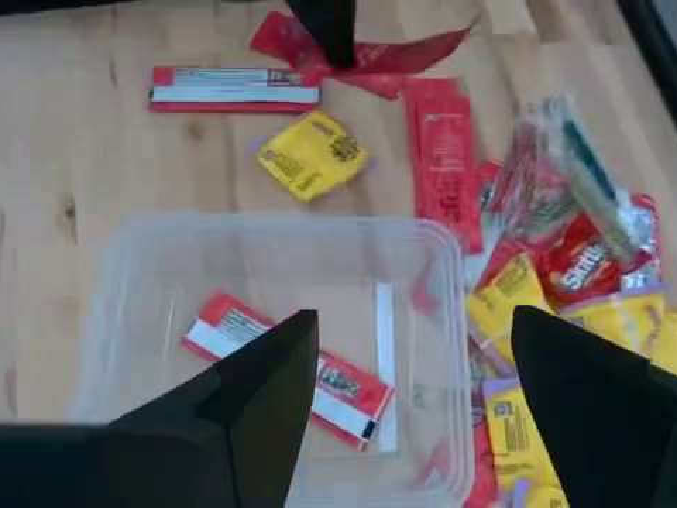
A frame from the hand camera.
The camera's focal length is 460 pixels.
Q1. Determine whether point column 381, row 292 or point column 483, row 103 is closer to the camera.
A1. Point column 381, row 292

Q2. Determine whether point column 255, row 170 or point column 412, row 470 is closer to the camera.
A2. Point column 412, row 470

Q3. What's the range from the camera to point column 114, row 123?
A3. 40.3 cm

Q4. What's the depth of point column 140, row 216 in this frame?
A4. 37.6 cm

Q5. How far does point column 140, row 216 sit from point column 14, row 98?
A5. 16.0 cm

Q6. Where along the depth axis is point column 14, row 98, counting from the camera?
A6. 41.1 cm

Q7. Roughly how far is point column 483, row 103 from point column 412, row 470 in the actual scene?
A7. 31.0 cm

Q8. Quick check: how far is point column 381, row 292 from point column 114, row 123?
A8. 26.7 cm

